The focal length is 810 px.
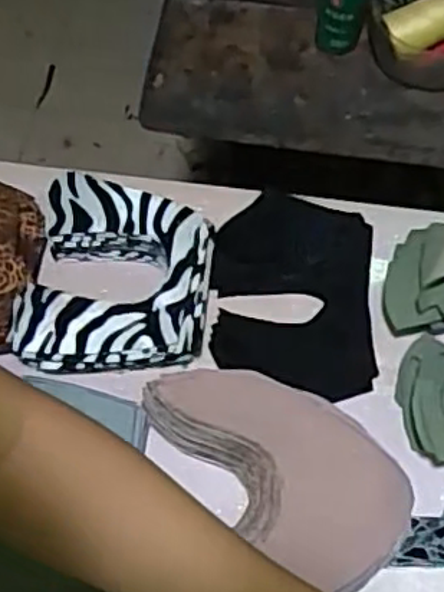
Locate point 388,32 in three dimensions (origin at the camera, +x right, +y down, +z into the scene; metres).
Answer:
(0.143, -0.227, 0.733)

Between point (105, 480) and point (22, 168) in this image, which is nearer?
point (105, 480)

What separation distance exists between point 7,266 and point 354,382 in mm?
279

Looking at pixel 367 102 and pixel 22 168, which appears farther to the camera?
pixel 367 102

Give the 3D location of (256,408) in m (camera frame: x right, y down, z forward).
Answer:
(0.023, 0.078, 0.555)

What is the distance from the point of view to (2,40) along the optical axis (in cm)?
186.2

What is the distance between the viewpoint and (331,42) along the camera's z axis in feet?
2.620

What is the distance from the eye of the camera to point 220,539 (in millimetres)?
367

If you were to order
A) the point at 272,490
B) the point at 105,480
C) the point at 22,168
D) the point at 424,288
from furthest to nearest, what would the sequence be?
the point at 22,168
the point at 424,288
the point at 272,490
the point at 105,480

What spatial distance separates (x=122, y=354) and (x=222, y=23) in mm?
403

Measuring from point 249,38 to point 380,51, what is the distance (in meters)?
0.127

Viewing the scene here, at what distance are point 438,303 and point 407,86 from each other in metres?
0.269

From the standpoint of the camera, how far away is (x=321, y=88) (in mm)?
781

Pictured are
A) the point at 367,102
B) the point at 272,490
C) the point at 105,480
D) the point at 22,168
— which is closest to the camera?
the point at 105,480

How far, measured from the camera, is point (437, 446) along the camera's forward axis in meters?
0.545

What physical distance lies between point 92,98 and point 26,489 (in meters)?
1.545

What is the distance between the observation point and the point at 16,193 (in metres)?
0.657

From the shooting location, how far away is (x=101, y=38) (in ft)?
6.062

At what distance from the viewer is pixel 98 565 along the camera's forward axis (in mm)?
357

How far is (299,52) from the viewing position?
796mm

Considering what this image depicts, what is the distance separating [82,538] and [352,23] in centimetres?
57.7

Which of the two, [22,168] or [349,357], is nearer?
[349,357]

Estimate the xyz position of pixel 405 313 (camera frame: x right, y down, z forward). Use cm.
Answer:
(13.4, 1.4, 61.0)
